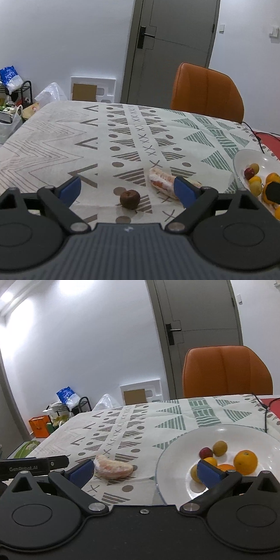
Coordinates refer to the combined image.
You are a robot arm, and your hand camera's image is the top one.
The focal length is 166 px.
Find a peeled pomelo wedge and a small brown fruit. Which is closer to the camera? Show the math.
Peeled pomelo wedge: at (163, 183), depth ~ 22.4 cm
Small brown fruit: at (130, 199), depth ~ 19.3 cm
Depths: 19.3 < 22.4
Answer: small brown fruit
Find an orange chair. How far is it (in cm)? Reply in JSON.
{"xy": [207, 92], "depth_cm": 76.5}
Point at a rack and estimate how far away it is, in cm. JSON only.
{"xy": [27, 88], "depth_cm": 143.9}
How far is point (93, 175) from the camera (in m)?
0.232
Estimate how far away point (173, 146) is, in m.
0.332
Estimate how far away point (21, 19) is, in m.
1.106
